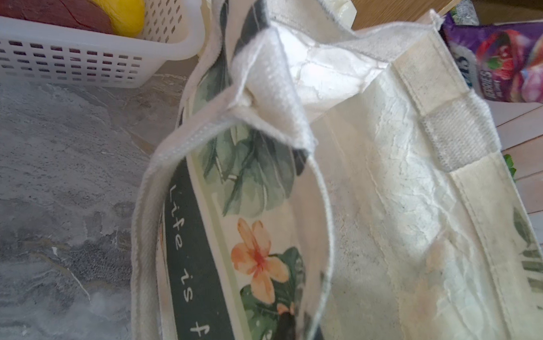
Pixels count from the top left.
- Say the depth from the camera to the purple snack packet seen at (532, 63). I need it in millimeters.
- about 224 millimeters
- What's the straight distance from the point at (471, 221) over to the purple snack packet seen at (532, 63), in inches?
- about 7.3 inches
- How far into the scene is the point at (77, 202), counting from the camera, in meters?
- about 0.250 meters
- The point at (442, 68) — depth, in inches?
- about 5.8 inches
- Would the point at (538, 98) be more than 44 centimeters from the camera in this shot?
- no
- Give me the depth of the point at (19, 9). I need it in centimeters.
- about 21.6 centimeters
